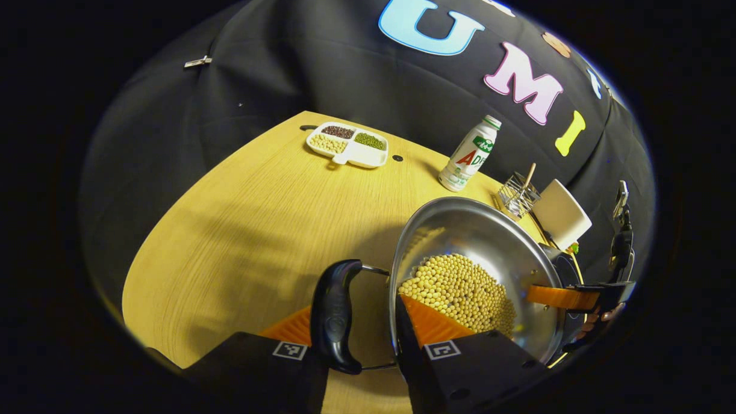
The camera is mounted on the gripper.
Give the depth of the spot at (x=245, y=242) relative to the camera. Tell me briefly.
Approximately 16.5 cm.
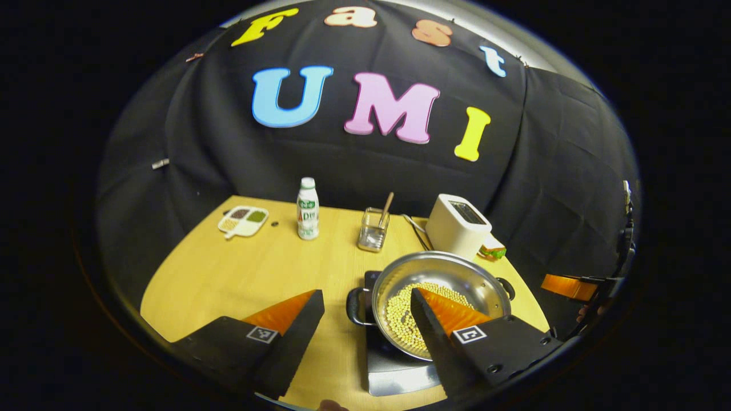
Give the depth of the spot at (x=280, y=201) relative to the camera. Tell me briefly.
Approximately 77.3 cm.
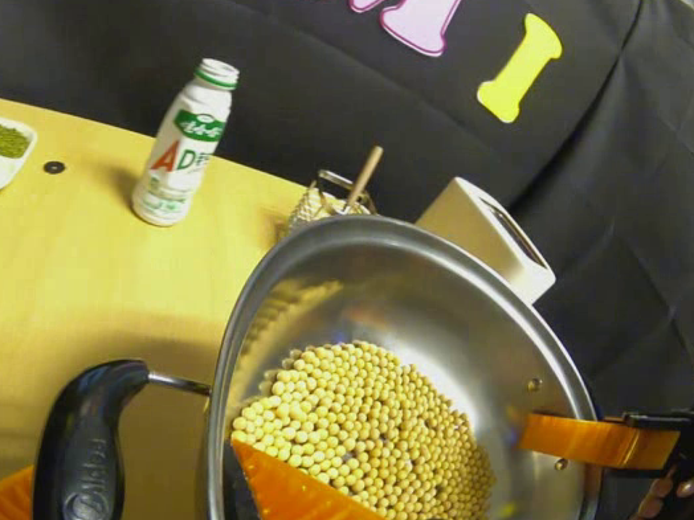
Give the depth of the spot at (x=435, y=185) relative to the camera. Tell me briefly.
Approximately 94.7 cm.
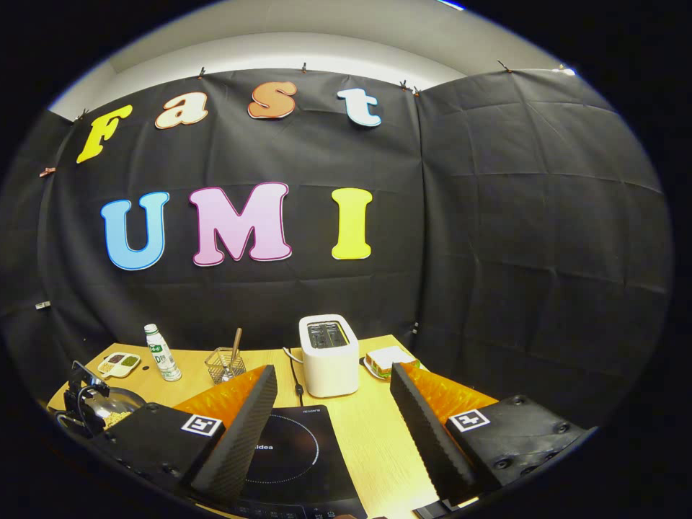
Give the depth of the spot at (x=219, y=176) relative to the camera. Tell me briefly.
Approximately 74.3 cm.
